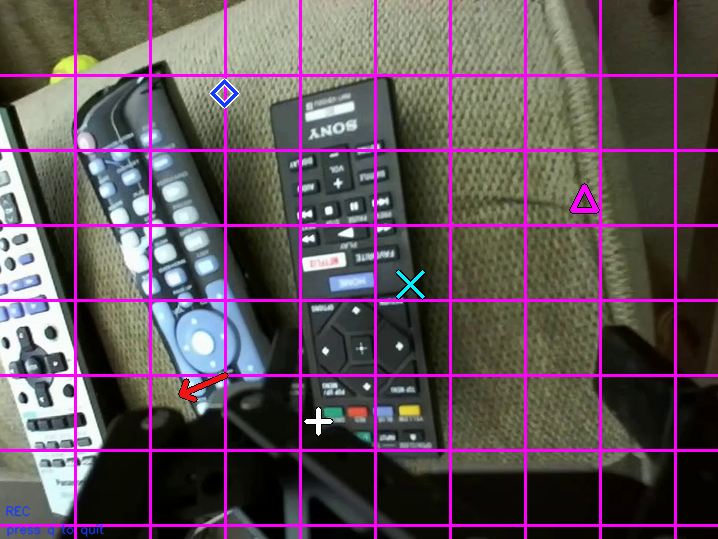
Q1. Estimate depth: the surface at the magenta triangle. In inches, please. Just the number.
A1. 7.3

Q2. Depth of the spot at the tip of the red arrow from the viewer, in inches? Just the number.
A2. 9.9

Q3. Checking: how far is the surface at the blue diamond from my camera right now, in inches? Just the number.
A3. 8.8

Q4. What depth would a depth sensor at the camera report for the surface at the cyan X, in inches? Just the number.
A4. 6.8

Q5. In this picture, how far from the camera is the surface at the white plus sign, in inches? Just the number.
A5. 7.1

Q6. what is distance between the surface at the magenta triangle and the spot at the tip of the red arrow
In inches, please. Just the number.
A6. 7.4

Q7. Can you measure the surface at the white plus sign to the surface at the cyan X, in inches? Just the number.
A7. 2.1

